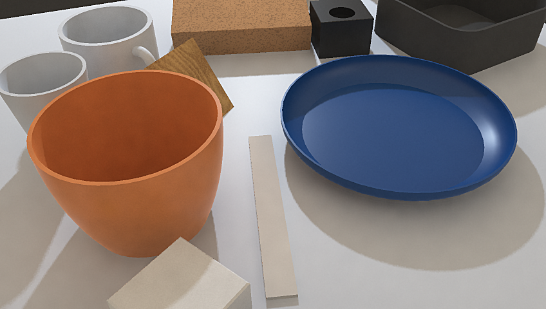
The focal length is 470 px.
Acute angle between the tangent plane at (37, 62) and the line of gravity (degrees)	8
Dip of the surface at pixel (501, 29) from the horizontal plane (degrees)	90
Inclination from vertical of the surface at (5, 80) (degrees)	8
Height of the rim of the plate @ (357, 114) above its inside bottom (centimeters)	2.3
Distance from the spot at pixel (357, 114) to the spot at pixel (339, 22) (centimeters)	13.0
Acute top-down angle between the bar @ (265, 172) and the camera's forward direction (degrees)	5
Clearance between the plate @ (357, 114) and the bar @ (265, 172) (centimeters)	1.7
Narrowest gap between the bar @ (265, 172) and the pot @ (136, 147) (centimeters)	3.4
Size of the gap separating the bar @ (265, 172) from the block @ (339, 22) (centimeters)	15.8
